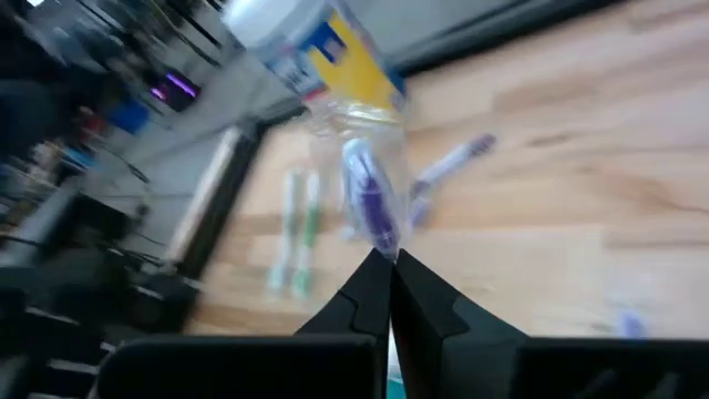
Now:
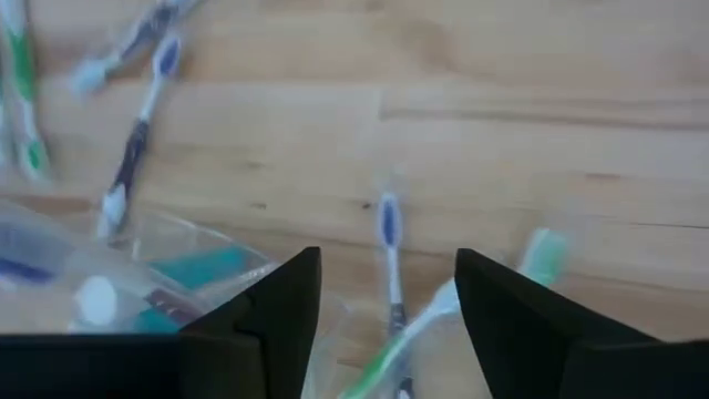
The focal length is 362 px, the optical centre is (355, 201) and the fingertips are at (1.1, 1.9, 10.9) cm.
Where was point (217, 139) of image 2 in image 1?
[452, 269]
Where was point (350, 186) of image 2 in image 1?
[581, 306]
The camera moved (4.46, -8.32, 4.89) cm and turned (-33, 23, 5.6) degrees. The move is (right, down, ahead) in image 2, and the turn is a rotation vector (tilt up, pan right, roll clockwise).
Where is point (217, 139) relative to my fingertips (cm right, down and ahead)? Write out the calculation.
Same point in image 1: (452, 269)
Lens distortion: small
Without the rotation = (452, 269) rotated by (33, -23, -5.6) degrees = (297, 47)
Disparity in y = 47 - 139 = -92 px
Pixels from centre = 47 - 201 = -154 px
Depth = (focal length * move down - pixels from centre * move ahead) / disparity = (362 * (-8.32) - (-154) * 4.89) / (-92) = (-3011.84 - (-753.06)) / (-92) = -2258.78 / (-92) = 24.6 cm
Right of the camera = (x - centre x) * depth / focal length = (217 - 355) * 24.6 / 362 = -9.4 cm
Down from the camera = (y - centre y) * depth / focal length = (139 - 201) * 24.6 / 362 = -4.2 cm
Offset = (right, down, depth) - fingertips = (-9.4, -4.2, 24.6) - (1.1, 1.9, 10.9) = (-10.5, -6.1, 13.7) cm
Between the fingers? no
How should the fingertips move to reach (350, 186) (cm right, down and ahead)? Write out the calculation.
Same point in image 1: (581, 306)
Lens distortion: small
Without the rotation = (581, 306) rotated by (33, -23, -5.6) degrees = (410, 76)
Disparity in y = 76 - 186 = -110 px
Pixels from centre = 76 - 201 = -125 px
Depth = (focal length * move down - pixels from centre * move ahead) / disparity = (362 * (-8.32) - (-125) * 4.89) / (-110) = (-3011.84 - (-611.25)) / (-110) = -2400.59 / (-110) = 21.8 cm
Right of the camera = (x - centre x) * depth / focal length = (350 - 355) * 21.8 / 362 = -0.3 cm
Down from the camera = (y - centre y) * depth / focal length = (186 - 201) * 21.8 / 362 = -0.9 cm
Offset = (right, down, depth) - fingertips = (-0.3, -0.9, 21.8) - (1.1, 1.9, 10.9) = (-1.4, -2.8, 10.9) cm
Between the fingers? no
